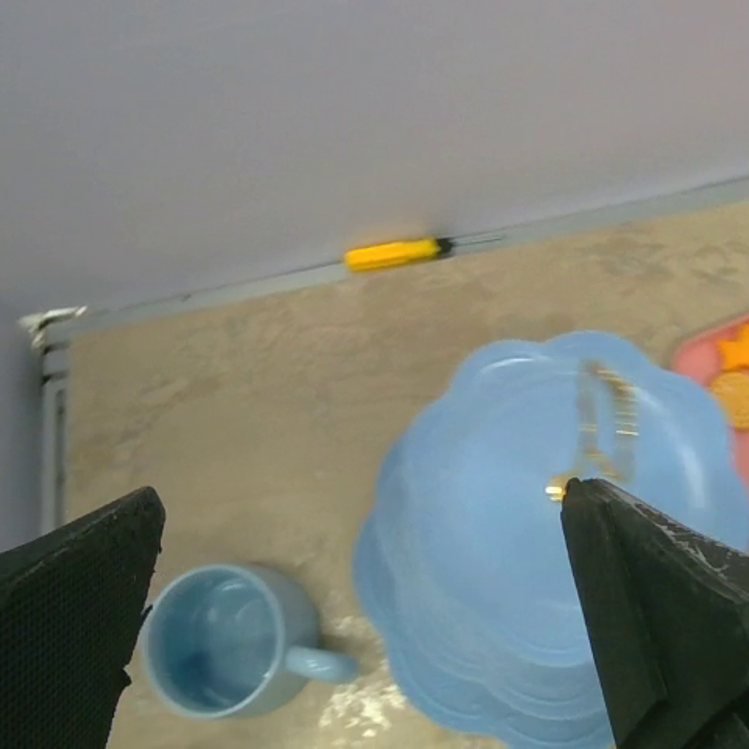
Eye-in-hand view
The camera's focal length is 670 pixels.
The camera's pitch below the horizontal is 66 degrees.
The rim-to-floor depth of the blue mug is 6.7 cm.
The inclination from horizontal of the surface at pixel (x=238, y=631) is 20 degrees.
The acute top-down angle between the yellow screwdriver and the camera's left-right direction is 7 degrees.
